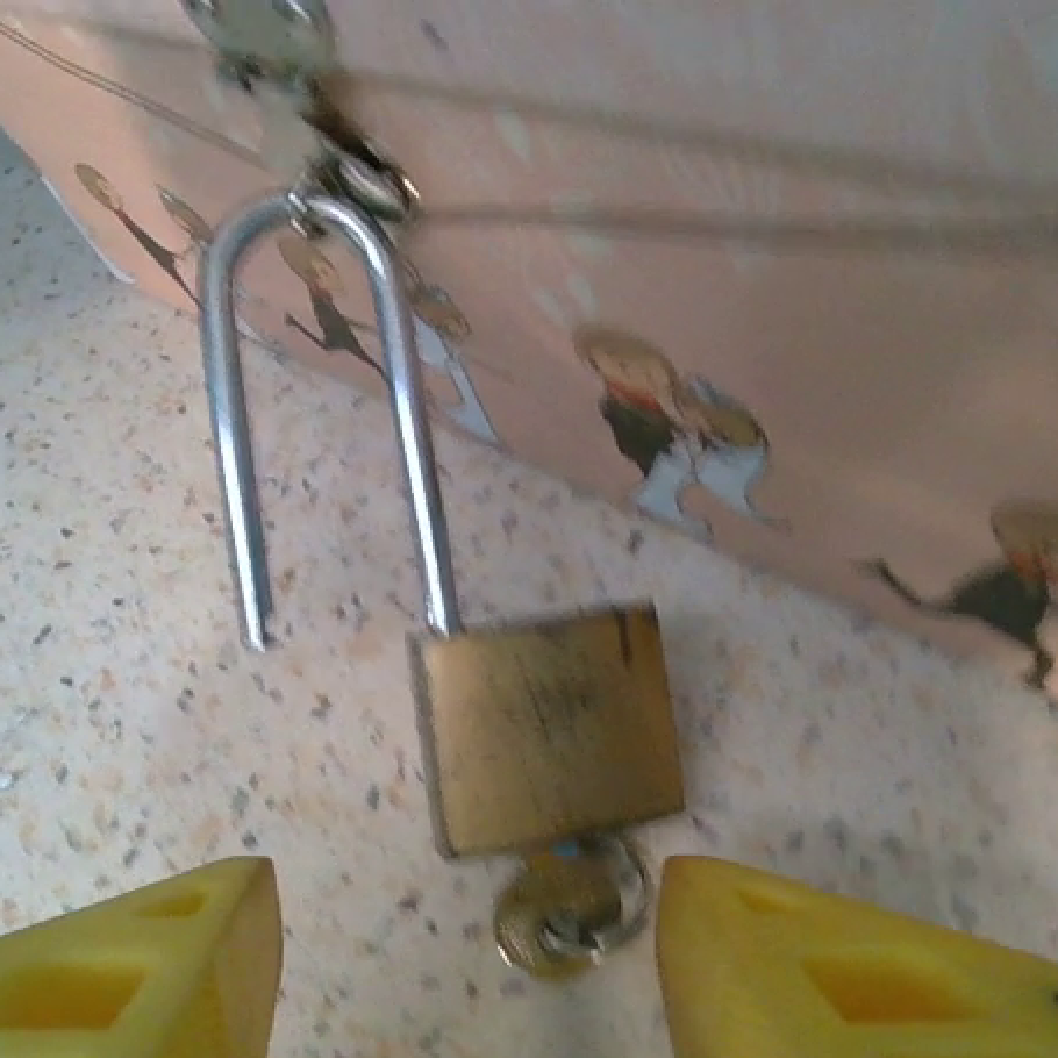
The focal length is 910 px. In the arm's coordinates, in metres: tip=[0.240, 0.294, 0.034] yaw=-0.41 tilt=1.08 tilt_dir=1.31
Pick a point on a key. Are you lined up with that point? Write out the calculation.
Key: pixel (566, 901)
Spot straight below the gripper: (512, 945)
Offset right in the image ~ 0.007 m
Offset up in the image ~ 0.004 m
Image right, in the arm's axes = (cos(yaw), sin(yaw)) = (cos(-0.41), sin(-0.41)) = (0.917, -0.399)
Image up, in the arm's axes = (-sin(yaw), cos(yaw)) = (0.399, 0.917)
Move = offset right * image right + offset up * image up = 0.007 * (0.917, -0.399) + 0.004 * (0.399, 0.917) = (0.008, 0.001) m
New position = tip + move = (0.240, 0.294) + (0.008, 0.001) = (0.248, 0.295) m
Distance to move = sqrt(0.008**2 + 0.001**2) = 0.008 m
Lined up (within 0.02 m)? 0.008 < 0.02, so yes
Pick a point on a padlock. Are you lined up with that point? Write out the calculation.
Padlock: pixel (547, 726)
Spot straight below the gripper: (512, 945)
Offset right in the image ~ 0.009 m
Offset up in the image ~ 0.019 m
Image right, in the arm's axes = (cos(yaw), sin(yaw)) = (cos(-0.41), sin(-0.41)) = (0.917, -0.399)
Image up, in the arm's axes = (-sin(yaw), cos(yaw)) = (0.399, 0.917)
Move = offset right * image right + offset up * image up = 0.009 * (0.917, -0.399) + 0.019 * (0.399, 0.917) = (0.016, 0.014) m
New position = tip + move = (0.240, 0.294) + (0.016, 0.014) = (0.256, 0.308) m
Distance to move = sqrt(0.016**2 + 0.014**2) = 0.021 m
Lined up (within 0.02 m)? 0.021 >= 0.02, so no
